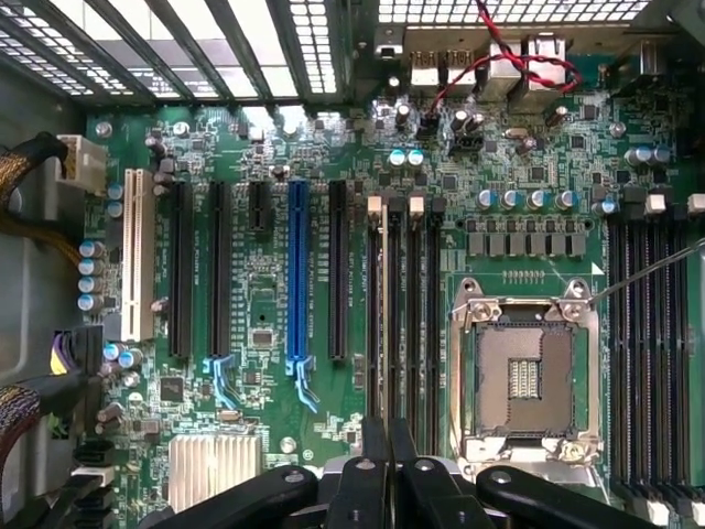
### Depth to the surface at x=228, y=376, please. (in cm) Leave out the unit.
22.5

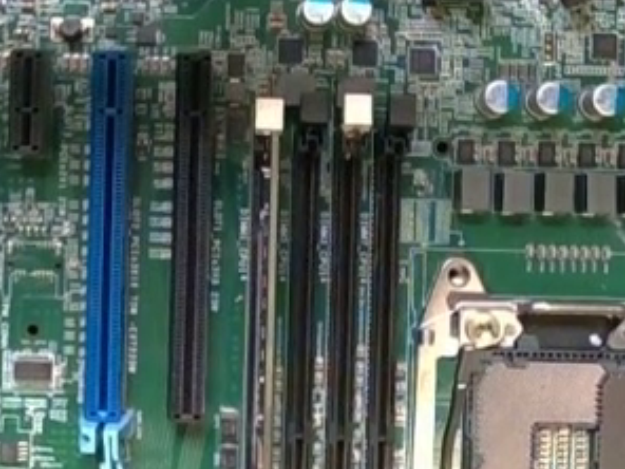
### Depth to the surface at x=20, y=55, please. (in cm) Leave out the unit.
19.4

